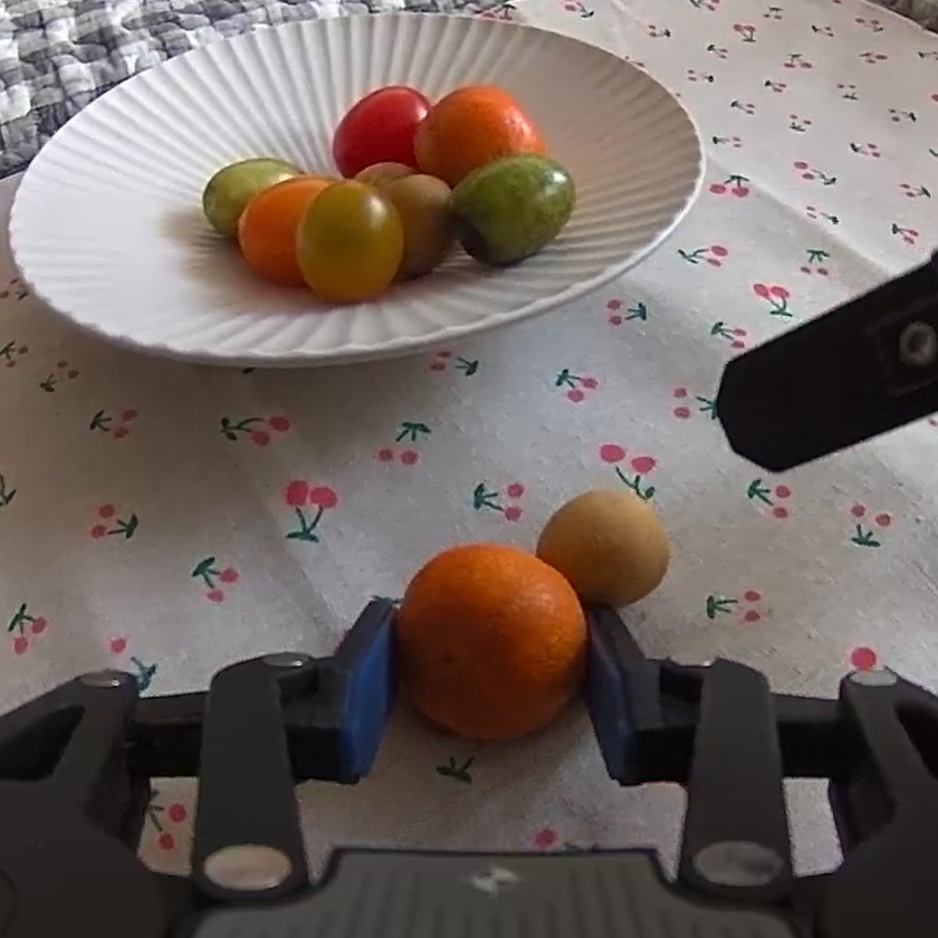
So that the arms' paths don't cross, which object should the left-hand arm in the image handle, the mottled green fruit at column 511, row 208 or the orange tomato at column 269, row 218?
The orange tomato.
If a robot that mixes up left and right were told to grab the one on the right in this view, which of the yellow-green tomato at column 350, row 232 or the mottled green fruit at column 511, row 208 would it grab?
The yellow-green tomato.
